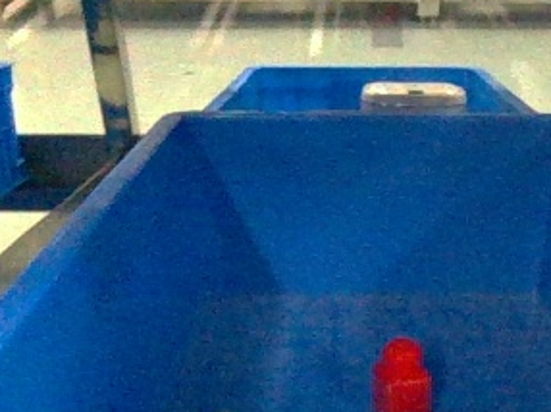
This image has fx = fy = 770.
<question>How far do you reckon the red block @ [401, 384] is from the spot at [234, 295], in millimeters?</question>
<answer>249 millimeters</answer>
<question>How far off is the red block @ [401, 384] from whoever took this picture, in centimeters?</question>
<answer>50.2 centimeters</answer>
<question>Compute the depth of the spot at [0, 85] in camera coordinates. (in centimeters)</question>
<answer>110.4 centimeters</answer>
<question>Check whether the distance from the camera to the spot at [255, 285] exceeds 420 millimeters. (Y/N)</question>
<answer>Y</answer>
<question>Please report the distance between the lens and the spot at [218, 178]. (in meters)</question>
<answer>0.689 meters</answer>
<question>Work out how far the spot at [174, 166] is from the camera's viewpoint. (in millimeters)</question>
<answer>617 millimeters</answer>
